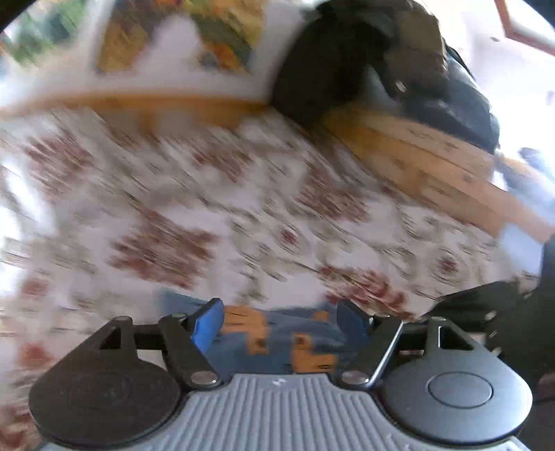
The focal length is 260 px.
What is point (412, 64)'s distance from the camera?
0.414 meters

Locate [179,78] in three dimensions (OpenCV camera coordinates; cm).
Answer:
(-30.2, -48.4, 61.8)

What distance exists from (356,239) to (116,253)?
373 mm

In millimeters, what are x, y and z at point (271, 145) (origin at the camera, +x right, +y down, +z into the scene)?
(-22, -228, 592)

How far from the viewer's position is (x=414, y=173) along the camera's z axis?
23.30 inches

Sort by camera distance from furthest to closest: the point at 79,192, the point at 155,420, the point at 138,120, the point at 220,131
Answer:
the point at 220,131 > the point at 138,120 > the point at 79,192 > the point at 155,420

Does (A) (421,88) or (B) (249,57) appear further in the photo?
(B) (249,57)

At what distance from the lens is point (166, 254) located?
0.324 metres

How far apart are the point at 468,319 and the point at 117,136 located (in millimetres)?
715

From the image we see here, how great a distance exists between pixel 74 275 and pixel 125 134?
1.445ft

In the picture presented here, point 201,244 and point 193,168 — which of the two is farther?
point 193,168

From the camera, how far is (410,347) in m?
0.080

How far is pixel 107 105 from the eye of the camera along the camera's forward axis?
1.601 ft

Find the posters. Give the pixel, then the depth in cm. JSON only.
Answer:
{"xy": [222, 32], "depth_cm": 59.6}

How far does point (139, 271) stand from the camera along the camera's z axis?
11.23 inches

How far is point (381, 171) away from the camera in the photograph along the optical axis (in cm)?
67.2

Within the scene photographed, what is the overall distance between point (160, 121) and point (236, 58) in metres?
0.330

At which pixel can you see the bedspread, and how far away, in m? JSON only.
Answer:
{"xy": [222, 215], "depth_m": 0.447}

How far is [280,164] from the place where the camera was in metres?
0.560
